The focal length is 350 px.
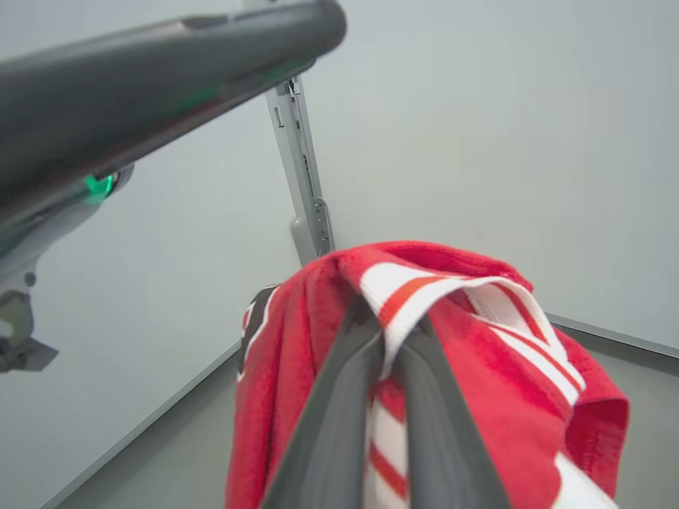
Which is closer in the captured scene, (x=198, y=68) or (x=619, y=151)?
(x=198, y=68)

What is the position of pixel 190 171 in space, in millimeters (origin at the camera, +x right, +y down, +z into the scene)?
(-225, -126, 550)

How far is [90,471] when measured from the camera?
0.53 meters

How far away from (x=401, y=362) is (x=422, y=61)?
578 mm

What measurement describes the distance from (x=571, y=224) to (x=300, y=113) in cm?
56.0

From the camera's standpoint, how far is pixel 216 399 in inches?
27.33

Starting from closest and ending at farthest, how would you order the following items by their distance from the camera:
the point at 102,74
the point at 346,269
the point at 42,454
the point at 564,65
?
the point at 102,74
the point at 346,269
the point at 564,65
the point at 42,454

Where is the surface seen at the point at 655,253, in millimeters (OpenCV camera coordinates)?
(472, -1, 466)

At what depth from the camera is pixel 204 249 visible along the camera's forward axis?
0.60 m

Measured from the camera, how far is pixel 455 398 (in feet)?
0.21

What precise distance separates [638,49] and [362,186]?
0.49 metres

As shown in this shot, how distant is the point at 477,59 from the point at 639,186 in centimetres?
29.3

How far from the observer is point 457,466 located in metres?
0.05

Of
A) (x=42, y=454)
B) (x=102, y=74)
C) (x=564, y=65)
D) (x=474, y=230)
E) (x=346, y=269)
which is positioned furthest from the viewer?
(x=474, y=230)

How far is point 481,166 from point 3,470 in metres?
0.79

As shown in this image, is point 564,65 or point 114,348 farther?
point 114,348

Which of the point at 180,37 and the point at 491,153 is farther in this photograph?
the point at 491,153

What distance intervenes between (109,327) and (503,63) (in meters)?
0.67

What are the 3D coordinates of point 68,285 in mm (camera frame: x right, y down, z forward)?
(-340, 40, 460)

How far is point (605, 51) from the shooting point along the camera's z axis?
39.2cm

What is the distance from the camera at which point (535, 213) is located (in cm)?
54.8

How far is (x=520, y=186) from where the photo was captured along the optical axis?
541mm

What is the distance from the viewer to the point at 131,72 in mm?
72
